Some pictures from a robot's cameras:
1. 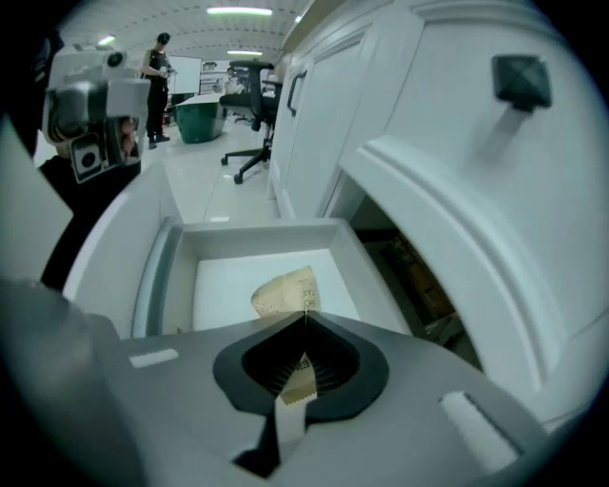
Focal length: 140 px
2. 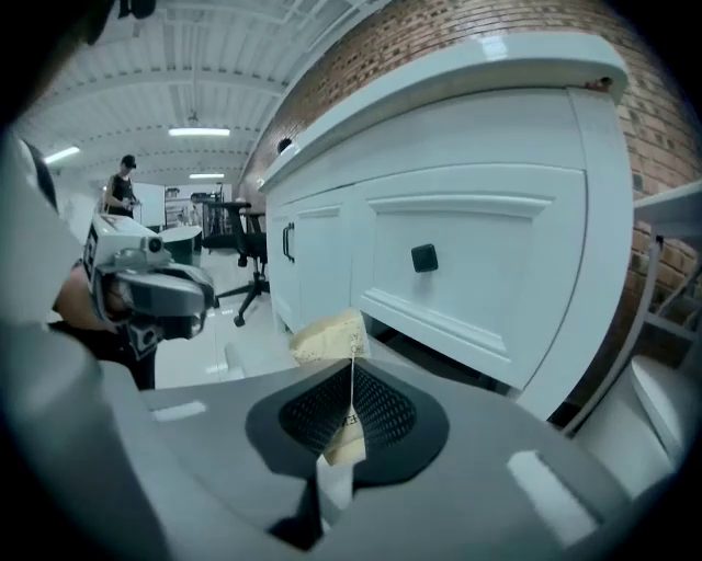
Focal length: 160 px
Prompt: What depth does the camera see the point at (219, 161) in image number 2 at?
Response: 301.7 cm

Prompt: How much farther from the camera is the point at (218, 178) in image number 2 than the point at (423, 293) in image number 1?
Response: 283.3 cm

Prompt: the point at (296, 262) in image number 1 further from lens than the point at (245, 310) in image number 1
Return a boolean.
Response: True

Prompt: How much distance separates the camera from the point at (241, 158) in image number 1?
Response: 117.8 cm

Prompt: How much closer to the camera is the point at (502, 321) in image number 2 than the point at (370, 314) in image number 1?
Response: 4.0 cm

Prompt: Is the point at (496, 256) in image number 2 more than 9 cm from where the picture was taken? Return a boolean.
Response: True

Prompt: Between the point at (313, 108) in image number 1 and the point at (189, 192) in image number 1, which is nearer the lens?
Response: The point at (313, 108) in image number 1

